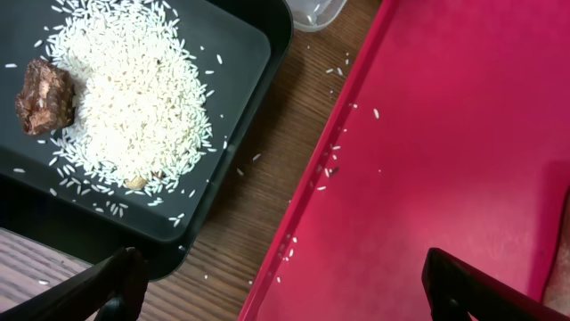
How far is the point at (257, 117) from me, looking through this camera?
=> 21.1 centimetres
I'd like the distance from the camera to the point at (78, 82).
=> 19.2 centimetres
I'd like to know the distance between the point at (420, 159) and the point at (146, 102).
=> 20.5 centimetres
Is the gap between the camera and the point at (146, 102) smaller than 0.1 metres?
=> No
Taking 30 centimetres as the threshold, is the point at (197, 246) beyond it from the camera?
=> No
